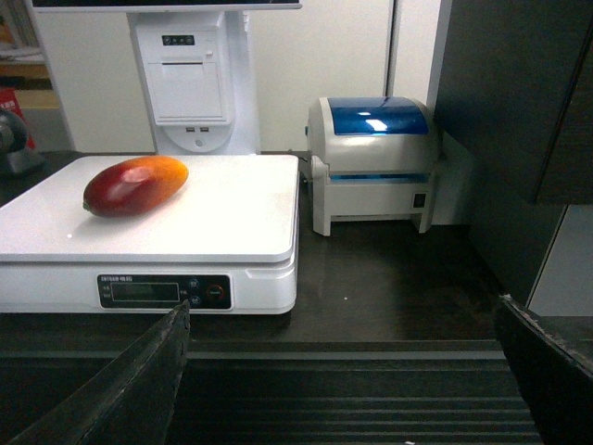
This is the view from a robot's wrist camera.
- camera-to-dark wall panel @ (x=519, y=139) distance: 29.6 centimeters
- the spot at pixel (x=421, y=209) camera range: 53.3 centimeters
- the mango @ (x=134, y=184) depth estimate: 39.1 centimeters
